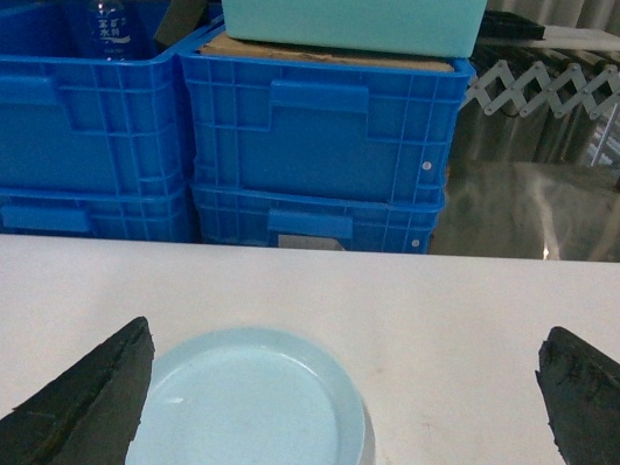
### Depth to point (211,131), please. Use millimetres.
Looks like 535 millimetres.

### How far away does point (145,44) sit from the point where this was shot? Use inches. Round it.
Roughly 32 inches.

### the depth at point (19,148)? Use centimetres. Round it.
Somewhere near 52 centimetres.

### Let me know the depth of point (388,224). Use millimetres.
I'd say 580 millimetres.

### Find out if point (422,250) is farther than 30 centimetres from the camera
Yes

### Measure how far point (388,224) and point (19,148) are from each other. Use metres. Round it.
I'd say 0.43 metres.

